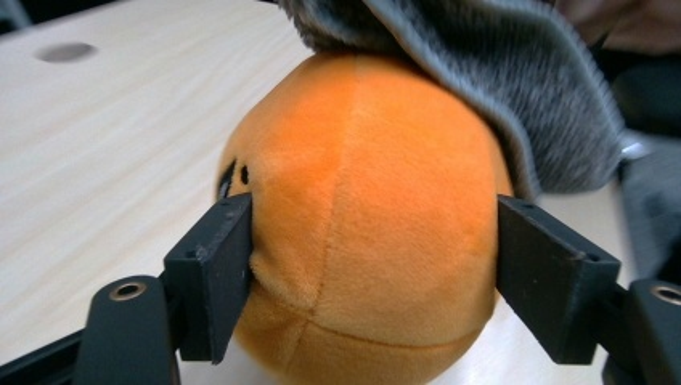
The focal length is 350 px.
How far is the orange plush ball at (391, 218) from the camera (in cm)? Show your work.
True size ≈ 5.9 cm
Edge pixels: (254, 218), (495, 218)
Size in pixels = 495 − 254 = 241 px
Depth = focal length × true size ÷ size in pixels = 350 × 5.9 ÷ 241 = 8.6 cm
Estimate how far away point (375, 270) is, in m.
0.075
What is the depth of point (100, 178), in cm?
23.2
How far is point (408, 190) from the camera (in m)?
0.077
